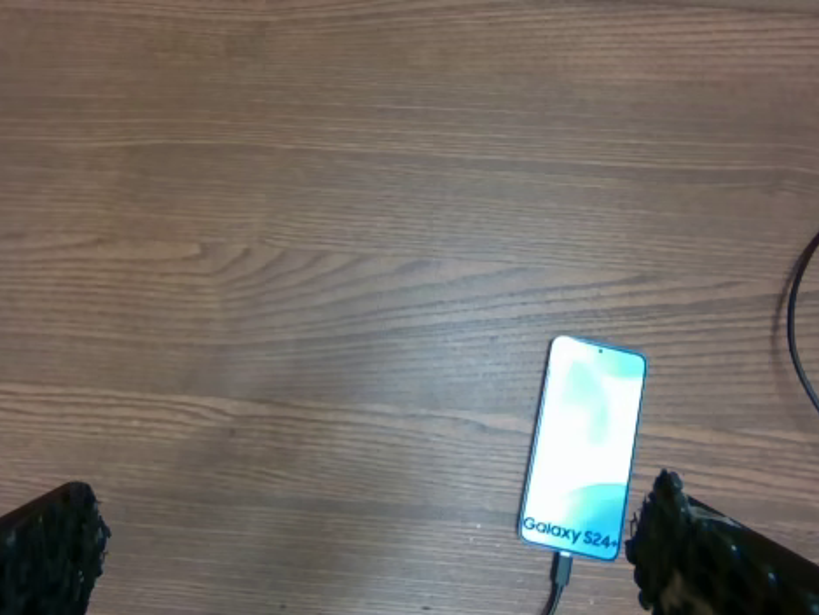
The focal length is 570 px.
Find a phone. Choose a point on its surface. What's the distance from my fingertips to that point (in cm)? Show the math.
Where the fingertips would meet: pixel (373, 516), depth ≈ 9.5 cm
Phone: pixel (580, 462), depth ≈ 42.9 cm
Forward = object depth − fingertip depth = 42.9 − 9.5 = 33.4 cm
Right of the fingertips ≈ 15.4 cm
Down from the fingertips ≈ 7.7 cm
Distance = √(forward² + right² + down²) = √(33.4² + 15.4² + 7.7²) = 37.6 cm
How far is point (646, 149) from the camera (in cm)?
48.5
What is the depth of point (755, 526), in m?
0.429
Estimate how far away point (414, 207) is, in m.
0.472
